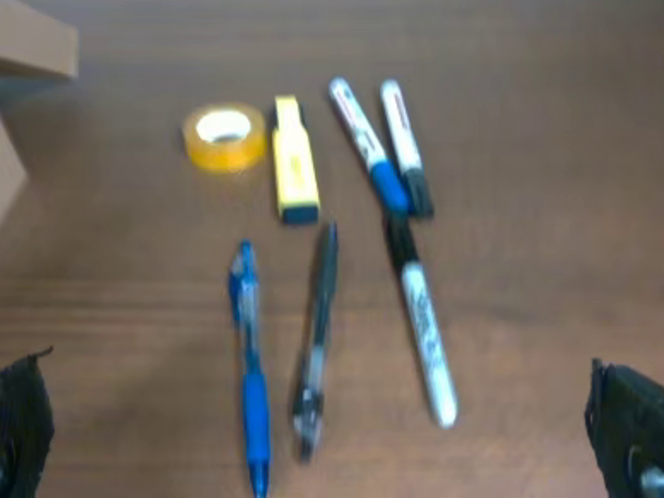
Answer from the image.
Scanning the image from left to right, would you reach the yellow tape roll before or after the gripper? before
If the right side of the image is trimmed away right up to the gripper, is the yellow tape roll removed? no
